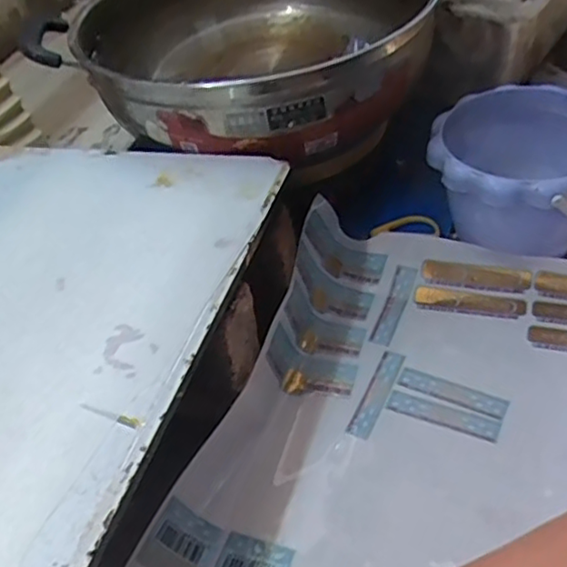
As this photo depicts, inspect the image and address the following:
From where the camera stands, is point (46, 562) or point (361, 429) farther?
point (361, 429)

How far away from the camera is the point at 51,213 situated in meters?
0.500

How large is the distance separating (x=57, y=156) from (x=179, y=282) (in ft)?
0.698

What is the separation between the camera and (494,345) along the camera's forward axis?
1.682 ft

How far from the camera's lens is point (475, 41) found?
65.7cm

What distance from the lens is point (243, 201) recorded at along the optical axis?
1.524 ft

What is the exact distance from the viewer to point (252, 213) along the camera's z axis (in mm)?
452

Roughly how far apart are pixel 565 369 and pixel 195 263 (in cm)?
29.2

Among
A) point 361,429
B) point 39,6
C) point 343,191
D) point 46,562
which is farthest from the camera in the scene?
point 39,6

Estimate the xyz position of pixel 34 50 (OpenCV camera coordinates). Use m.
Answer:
(-0.207, -0.195, 0.548)

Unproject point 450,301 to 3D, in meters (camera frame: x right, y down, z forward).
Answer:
(0.144, 0.015, 0.547)

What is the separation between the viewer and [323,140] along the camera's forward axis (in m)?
0.512

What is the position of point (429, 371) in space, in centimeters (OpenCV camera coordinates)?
(11.5, 6.9, 50.3)

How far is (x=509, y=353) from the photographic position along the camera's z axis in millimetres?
505

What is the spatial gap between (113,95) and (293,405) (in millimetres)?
296

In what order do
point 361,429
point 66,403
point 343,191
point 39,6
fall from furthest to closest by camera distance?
1. point 39,6
2. point 343,191
3. point 361,429
4. point 66,403

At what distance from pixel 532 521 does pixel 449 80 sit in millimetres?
529

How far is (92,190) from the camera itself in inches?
20.19

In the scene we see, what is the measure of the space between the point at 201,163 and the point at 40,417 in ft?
0.760

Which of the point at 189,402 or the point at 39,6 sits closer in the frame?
the point at 189,402

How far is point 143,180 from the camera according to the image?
0.513 m

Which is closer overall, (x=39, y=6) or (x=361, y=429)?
(x=361, y=429)

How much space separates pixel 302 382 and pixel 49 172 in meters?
0.271
